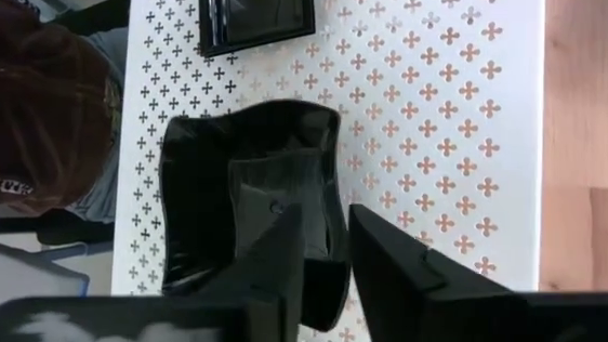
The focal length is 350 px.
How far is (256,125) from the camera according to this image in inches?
5.92

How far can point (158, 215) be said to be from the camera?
21.1 centimetres

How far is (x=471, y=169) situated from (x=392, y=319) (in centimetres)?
9.4

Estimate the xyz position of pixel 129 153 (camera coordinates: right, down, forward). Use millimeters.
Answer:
(-111, -11, 222)

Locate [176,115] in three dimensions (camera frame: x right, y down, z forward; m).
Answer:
(-0.076, -0.033, 0.208)

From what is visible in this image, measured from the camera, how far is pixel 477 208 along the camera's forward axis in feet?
0.472

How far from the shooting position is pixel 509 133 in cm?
14.0

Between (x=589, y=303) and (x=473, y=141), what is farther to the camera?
(x=473, y=141)

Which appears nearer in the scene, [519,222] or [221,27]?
[519,222]

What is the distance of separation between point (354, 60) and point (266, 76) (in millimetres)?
48

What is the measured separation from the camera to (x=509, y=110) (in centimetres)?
14.0

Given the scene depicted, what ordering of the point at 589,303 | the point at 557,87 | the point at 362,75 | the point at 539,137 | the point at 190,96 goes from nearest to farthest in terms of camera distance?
the point at 589,303
the point at 539,137
the point at 362,75
the point at 190,96
the point at 557,87

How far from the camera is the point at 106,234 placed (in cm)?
80.2

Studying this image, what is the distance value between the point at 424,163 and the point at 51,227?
82.2 cm

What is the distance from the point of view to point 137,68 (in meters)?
0.221

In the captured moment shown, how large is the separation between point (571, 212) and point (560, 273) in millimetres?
45

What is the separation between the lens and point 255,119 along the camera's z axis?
0.149 m
